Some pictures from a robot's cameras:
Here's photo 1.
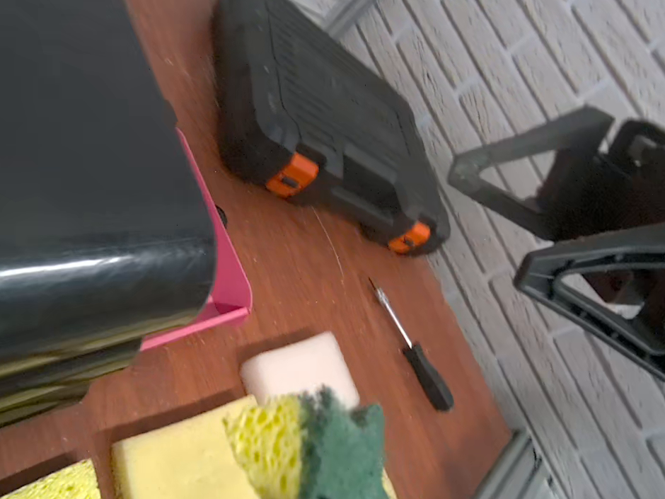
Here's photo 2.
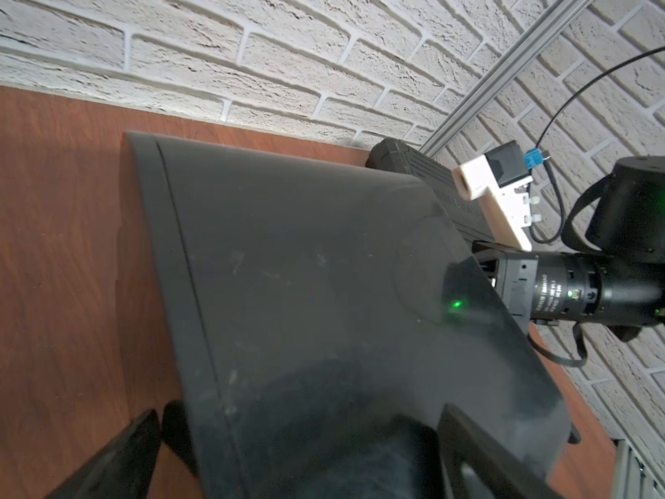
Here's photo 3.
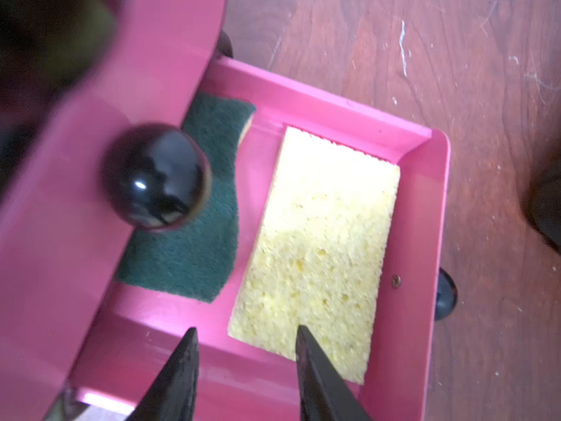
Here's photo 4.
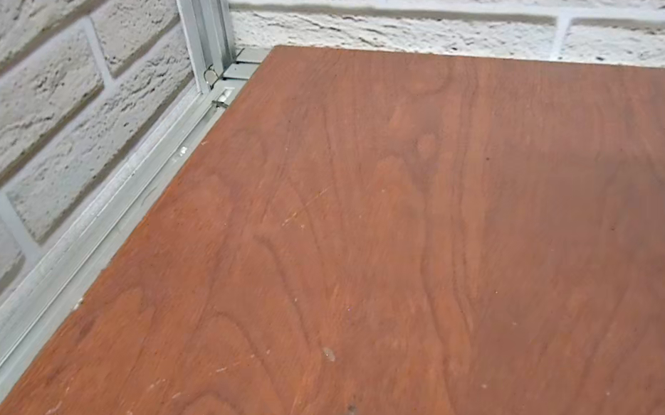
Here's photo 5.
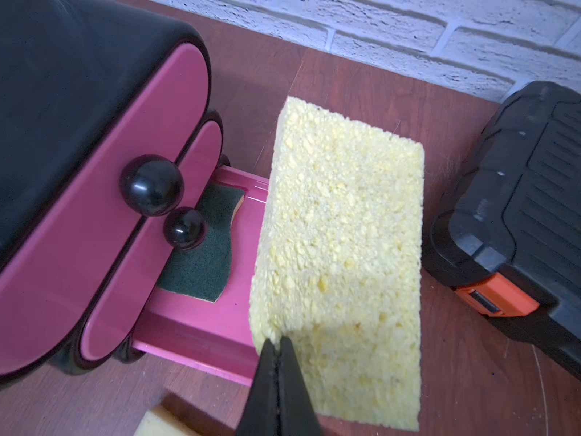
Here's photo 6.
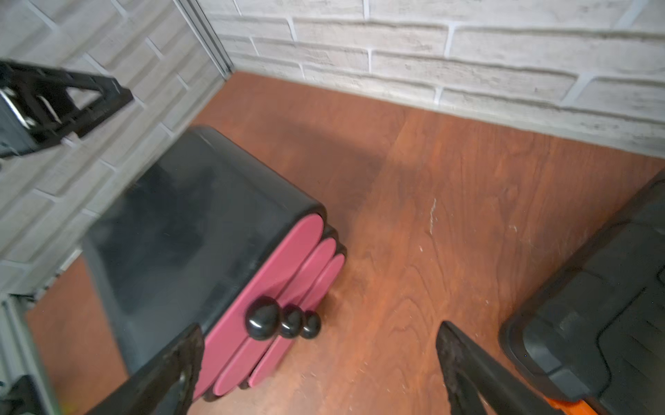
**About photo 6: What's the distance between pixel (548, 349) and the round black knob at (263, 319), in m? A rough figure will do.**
0.23 meters

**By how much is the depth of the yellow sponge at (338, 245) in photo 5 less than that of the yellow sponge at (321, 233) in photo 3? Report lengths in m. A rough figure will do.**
0.04 meters

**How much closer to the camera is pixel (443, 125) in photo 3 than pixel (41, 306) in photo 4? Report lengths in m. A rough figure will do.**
0.05 meters

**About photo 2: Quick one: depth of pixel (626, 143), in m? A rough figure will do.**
0.59 meters

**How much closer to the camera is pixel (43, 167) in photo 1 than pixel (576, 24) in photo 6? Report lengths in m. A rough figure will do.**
0.11 meters

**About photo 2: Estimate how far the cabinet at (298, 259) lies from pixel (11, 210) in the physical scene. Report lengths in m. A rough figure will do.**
0.27 meters

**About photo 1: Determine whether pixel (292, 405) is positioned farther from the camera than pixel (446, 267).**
no

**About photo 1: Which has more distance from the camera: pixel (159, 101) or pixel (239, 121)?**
pixel (239, 121)

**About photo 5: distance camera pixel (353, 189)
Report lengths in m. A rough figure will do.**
0.11 meters

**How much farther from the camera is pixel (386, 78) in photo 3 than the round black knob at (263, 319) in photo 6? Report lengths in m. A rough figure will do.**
0.03 meters

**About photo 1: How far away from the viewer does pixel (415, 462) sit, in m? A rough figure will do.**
0.52 meters

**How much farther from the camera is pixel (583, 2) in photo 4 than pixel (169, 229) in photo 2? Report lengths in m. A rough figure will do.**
0.31 meters

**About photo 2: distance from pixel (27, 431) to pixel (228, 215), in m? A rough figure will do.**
0.20 meters

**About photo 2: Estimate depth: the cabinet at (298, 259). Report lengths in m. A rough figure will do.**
0.11 meters

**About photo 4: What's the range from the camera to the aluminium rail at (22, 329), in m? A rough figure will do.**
0.25 meters

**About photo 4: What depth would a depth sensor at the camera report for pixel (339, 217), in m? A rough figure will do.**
0.28 meters

